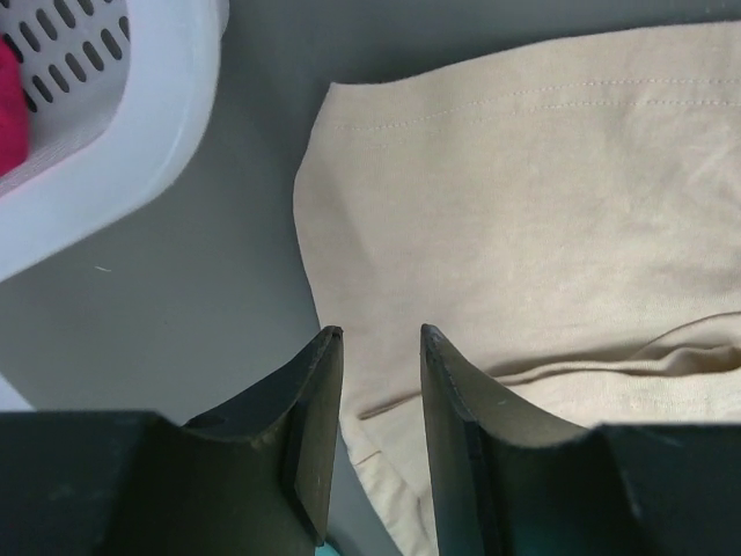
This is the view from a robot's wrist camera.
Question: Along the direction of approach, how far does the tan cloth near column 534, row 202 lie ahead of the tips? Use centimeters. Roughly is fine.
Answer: 5 centimeters

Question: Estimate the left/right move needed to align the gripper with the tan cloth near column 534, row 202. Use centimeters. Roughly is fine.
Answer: 6 centimeters to the right

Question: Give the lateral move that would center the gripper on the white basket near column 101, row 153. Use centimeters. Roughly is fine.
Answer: 5 centimeters to the left

